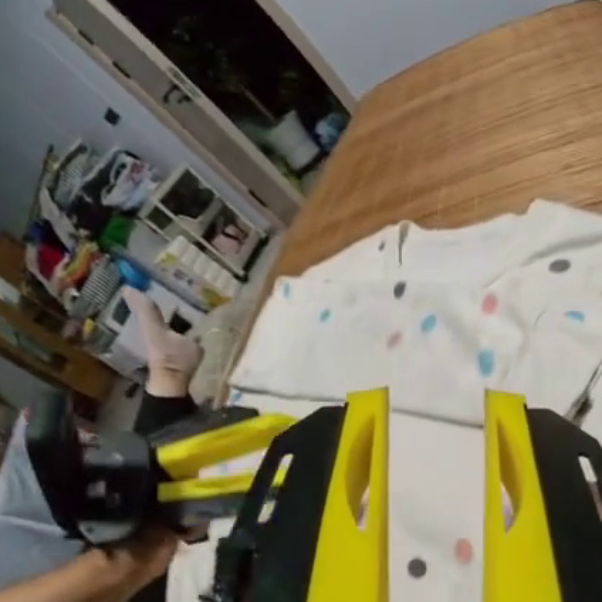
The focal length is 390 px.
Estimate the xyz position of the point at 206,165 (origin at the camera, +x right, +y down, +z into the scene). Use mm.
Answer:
(-810, -1113, 3312)

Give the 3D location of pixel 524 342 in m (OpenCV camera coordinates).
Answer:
(0.232, 0.036, 0.369)

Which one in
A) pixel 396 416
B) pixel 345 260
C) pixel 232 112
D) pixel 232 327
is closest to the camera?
pixel 396 416

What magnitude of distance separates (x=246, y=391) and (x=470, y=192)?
1.782 ft

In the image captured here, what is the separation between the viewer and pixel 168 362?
113.3 cm

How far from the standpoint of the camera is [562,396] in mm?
303

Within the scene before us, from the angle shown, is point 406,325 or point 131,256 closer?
point 406,325

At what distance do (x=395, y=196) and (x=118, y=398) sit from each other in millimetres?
4704

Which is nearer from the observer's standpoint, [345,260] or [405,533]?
[405,533]

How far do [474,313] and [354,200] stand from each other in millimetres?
582

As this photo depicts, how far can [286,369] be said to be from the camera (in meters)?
0.69

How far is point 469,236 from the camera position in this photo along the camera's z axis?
57.0 cm

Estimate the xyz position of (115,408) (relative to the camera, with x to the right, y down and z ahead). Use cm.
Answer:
(-227.5, 111.1, 455.2)

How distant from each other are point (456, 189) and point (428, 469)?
0.52 meters

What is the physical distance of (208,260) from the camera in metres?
3.34

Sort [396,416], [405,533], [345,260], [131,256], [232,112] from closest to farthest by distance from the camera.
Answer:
[405,533]
[396,416]
[345,260]
[131,256]
[232,112]

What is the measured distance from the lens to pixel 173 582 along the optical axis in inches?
22.92

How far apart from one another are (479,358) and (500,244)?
0.19 meters

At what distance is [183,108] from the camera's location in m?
2.17

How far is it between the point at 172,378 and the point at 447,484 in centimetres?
92.0

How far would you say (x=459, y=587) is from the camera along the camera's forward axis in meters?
0.27

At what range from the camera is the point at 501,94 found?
84.2 cm

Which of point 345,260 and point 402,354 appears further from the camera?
point 345,260
